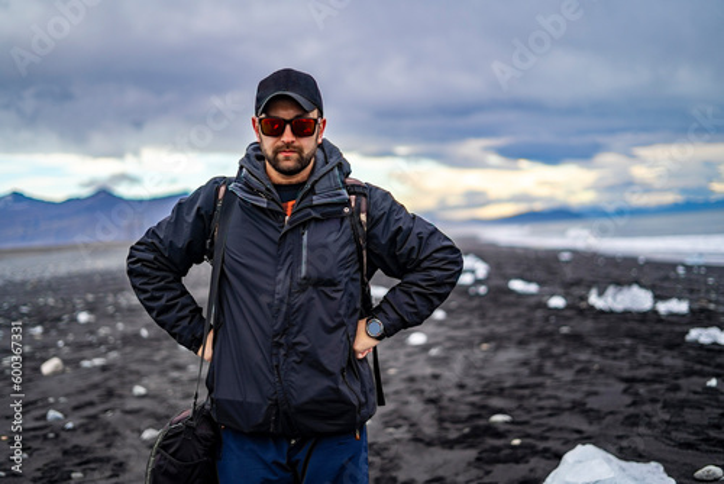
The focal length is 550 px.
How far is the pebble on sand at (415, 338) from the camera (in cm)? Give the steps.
Opposite edges: (406, 339), (427, 339)
Real size ≈ 37.8 cm
Size in the image = 427 - 406 = 21 px
Depth = focal length · real size / size in the image = 550 · 37.8 / 21 = 990.0 cm
